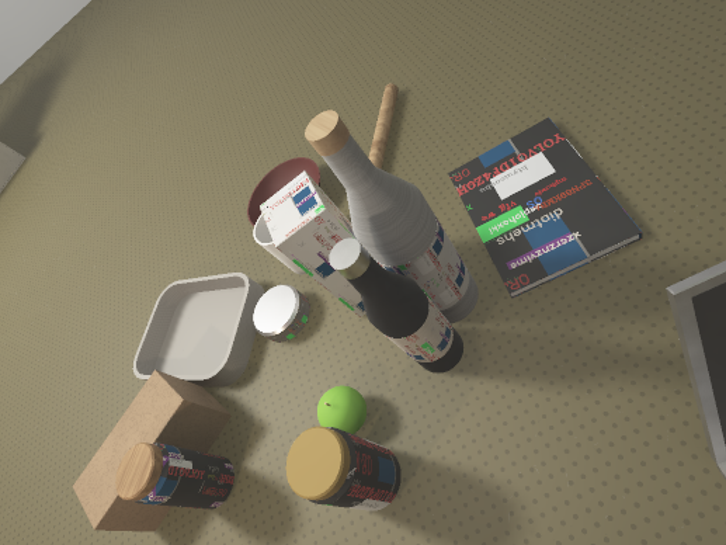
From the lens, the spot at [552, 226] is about 52.9 cm away.
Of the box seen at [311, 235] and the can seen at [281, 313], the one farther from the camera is the can.
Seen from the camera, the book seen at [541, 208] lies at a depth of 54.9 cm.
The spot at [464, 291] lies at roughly 51.0 cm from the camera.
